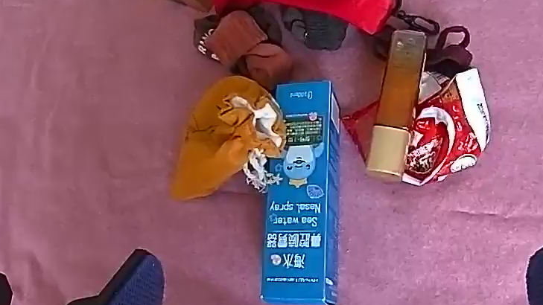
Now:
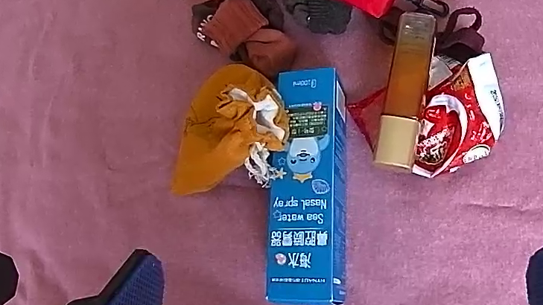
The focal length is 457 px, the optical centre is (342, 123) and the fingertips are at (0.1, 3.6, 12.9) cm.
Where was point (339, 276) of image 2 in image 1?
[331, 277]
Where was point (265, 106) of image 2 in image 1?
[264, 113]
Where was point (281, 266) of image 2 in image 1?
[276, 267]
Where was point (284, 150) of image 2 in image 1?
[281, 157]
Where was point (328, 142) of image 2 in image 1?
[322, 150]
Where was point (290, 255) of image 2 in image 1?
[285, 256]
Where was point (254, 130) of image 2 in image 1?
[253, 136]
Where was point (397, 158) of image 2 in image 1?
[388, 166]
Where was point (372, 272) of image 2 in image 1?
[362, 275]
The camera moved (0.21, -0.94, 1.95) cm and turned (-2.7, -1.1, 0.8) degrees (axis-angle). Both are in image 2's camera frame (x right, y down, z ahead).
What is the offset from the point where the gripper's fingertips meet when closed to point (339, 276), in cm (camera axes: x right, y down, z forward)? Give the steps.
Match in image 1: (331, 277)
Lens distortion: small
With the camera's turn undone = (331, 277) rotated by (2.7, 1.1, -0.8) degrees = (342, 253)
Shift in y = 253 - 276 = -23 px
Pixels from centre = 253 - 123 = 130 px
Depth = (focal length * move down - pixels from centre * move ahead) / shift = (457 * (-0.94) - 130 * 1.95) / (-23) = (-429.58 - 253.5) / (-23) = -683.08 / (-23) = 29.7 cm
Right of the camera ~ -0.3 cm
Down from the camera ~ 10.3 cm
From the fingertips = (right, down, depth) - fingertips = (-0.3, 10.3, 29.7) - (0.1, 3.6, 12.9) = (-0.4, 6.7, 16.8) cm
Between the fingers? no
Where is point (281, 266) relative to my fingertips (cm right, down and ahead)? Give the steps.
Match in image 1: (276, 267)
Lens distortion: small
With the camera's turn undone = (276, 267) rotated by (2.7, 1.1, -0.8) degrees = (288, 244)
Shift in y = 244 - 266 = -22 px
Pixels from centre = 244 - 123 = 121 px
Depth = (focal length * move down - pixels from centre * move ahead) / shift = (457 * (-0.94) - 121 * 1.95) / (-22) = (-429.58 - 235.95) / (-22) = -665.53 / (-22) = 30.3 cm
Right of the camera ~ -4.3 cm
Down from the camera ~ 9.9 cm
From the fingertips = (right, down, depth) - fingertips = (-4.3, 9.9, 30.3) - (0.1, 3.6, 12.9) = (-4.4, 6.3, 17.4) cm
Between the fingers? no
